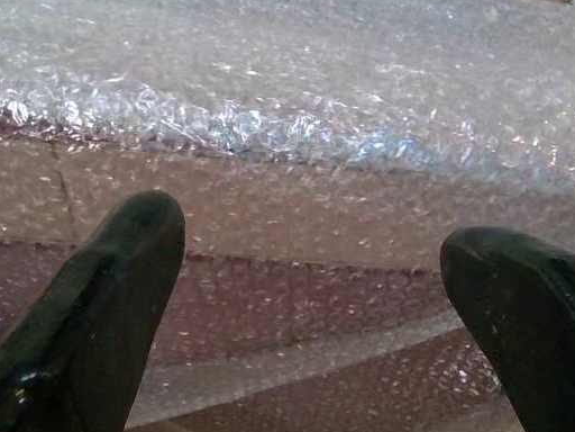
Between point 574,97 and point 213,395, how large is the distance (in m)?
0.28

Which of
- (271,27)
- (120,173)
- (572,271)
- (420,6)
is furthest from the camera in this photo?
(420,6)

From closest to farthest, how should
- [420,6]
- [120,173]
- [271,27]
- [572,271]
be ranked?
[572,271] < [120,173] < [271,27] < [420,6]

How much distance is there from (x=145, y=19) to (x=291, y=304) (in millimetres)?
162

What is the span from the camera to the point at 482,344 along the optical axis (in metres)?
0.09

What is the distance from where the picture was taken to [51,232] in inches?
8.68

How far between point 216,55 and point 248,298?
0.12 metres

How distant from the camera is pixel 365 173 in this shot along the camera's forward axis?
18.4 centimetres

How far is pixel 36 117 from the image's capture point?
180 mm

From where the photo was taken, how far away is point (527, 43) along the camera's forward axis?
0.25 meters

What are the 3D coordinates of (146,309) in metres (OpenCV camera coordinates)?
(-0.026, 0.017, 0.083)

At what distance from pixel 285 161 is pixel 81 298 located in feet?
0.41

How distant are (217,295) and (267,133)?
10.6cm

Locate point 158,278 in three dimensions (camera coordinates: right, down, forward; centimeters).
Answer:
(-2.6, 1.2, 9.0)

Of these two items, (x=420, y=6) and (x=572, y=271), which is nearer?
(x=572, y=271)

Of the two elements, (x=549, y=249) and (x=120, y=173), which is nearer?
(x=549, y=249)

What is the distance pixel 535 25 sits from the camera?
0.27m

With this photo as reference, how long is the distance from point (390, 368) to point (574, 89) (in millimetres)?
220

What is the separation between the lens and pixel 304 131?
0.18 metres

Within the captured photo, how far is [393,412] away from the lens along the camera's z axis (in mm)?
376

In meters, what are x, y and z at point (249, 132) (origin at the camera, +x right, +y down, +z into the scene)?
(-0.015, -0.033, 0.177)

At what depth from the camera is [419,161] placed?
0.18 meters

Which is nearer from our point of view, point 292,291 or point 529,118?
point 529,118
